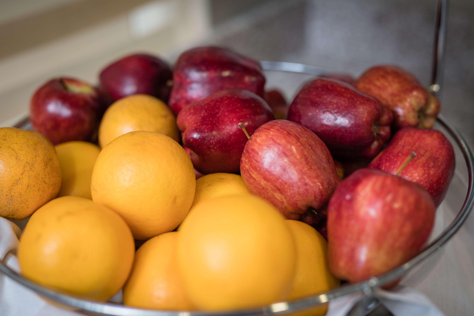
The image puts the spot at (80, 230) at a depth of 31.2 cm.
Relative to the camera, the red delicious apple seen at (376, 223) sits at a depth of 31.3 cm.
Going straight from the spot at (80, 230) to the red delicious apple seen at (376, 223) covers 18.2 cm.
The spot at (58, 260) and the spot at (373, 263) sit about 19.2 cm from each other.
